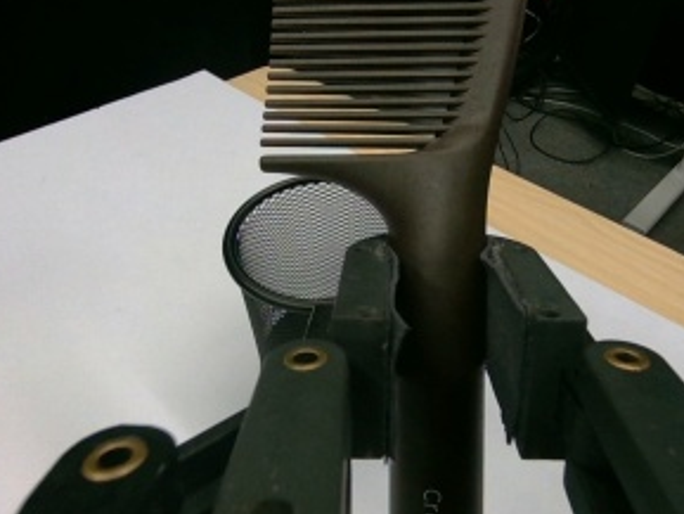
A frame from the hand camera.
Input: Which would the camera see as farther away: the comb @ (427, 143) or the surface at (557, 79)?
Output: The surface at (557, 79)
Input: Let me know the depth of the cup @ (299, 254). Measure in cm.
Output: 27.8 centimeters
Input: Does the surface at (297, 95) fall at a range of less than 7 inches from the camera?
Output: Yes
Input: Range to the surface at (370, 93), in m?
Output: 0.085 meters
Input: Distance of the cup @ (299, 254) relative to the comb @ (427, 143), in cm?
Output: 19.9 centimeters
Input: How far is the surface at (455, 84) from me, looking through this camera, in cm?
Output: 8.1 centimeters
